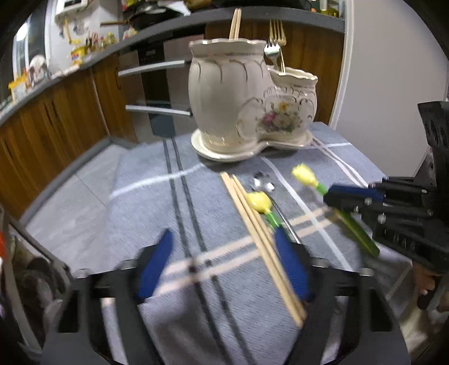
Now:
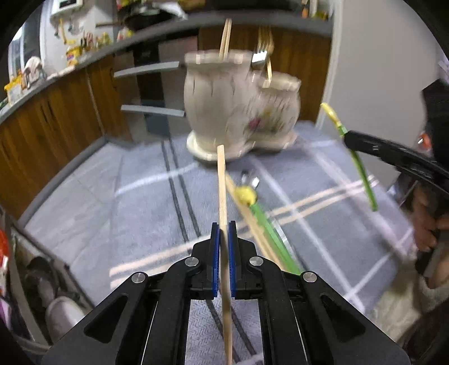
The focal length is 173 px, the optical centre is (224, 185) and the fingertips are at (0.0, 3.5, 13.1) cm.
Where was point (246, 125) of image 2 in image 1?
[260, 120]
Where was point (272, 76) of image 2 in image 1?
[286, 69]
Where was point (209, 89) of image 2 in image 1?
[218, 76]
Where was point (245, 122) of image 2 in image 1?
[259, 117]
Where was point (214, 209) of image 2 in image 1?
[222, 219]
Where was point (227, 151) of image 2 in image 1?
[237, 150]
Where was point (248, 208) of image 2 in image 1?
[262, 218]
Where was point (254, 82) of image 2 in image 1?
[268, 72]
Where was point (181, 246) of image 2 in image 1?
[184, 262]
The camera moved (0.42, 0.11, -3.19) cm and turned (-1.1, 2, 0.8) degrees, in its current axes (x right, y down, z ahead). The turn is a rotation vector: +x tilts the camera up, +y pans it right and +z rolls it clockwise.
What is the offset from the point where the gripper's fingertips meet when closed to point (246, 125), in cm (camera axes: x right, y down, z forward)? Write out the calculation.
Match in image 1: (260, 120)
Lens distortion: small
Without the rotation = (260, 120) rotated by (1.1, -2, -0.8) degrees = (253, 116)
Parallax in y = 116 - 125 = -9 px, too small to triangulate
Depth ≈ 21.8 cm
Right of the camera ≈ 2.9 cm
Down from the camera ≈ -8.0 cm
Offset = (right, down, depth) - fingertips = (2.9, -8.0, 21.8) - (0.0, 3.5, 13.1) = (2.9, -11.5, 8.7) cm
Between the fingers? no
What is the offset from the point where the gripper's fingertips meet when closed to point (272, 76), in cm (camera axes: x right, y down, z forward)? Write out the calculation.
Match in image 1: (286, 69)
Lens distortion: too large to triangulate
Depth ≈ 24.0 cm
Right of the camera ≈ 8.0 cm
Down from the camera ≈ -18.3 cm
Offset = (right, down, depth) - fingertips = (8.0, -18.3, 24.0) - (0.0, 3.5, 13.1) = (8.0, -21.8, 10.9) cm
Between the fingers? no
